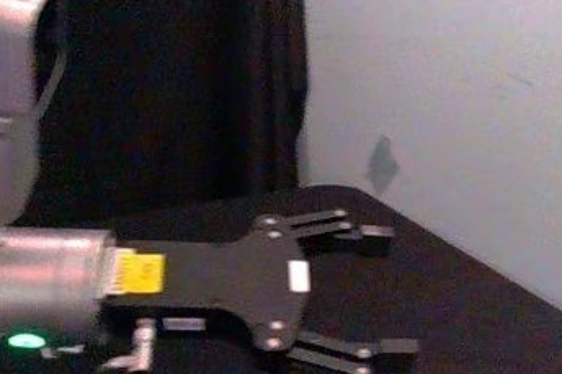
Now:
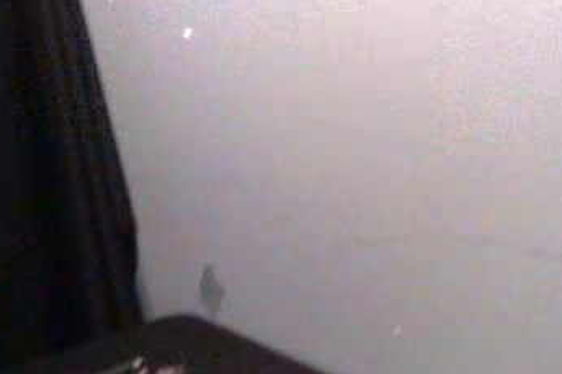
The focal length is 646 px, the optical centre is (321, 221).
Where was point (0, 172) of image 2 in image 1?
[182, 6]
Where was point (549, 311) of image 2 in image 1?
out of view
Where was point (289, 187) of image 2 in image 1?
[512, 55]
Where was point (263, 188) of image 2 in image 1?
[476, 55]
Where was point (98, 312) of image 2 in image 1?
[257, 170]
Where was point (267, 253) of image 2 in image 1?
[462, 132]
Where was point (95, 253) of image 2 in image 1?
[263, 108]
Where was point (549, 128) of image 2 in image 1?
out of view
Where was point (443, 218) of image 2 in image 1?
out of view
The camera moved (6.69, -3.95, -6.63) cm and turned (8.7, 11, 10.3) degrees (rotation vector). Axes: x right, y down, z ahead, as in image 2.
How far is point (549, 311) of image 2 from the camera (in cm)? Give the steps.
Same point in image 1: out of view, so can't triangulate
Depth by eye ≈ 46.0 cm
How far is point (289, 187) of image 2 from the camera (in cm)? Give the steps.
Same point in image 1: (512, 55)
Lens distortion: small
Corrected for the turn = (512, 55) rotated by (-8.7, -11, -10.3) degrees = (358, 141)
Parallax in x = 358 - 289 = 69 px
Pixels from centre = 358 - 321 = 37 px
Depth = (focal length × move right - pixels from centre × move ahead) / parallax = (646 × 6.69 - 37 × (-6.63)) / 69 = (4321.74 - (-245.31)) / 69 = 4567.05 / 69 = 66.2 cm
